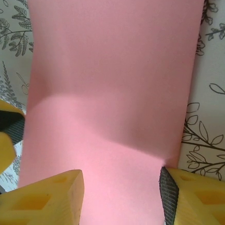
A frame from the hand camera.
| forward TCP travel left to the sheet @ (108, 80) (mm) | 17 |
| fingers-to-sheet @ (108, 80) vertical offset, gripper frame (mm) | 42 up |
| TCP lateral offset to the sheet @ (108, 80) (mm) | 7 left |
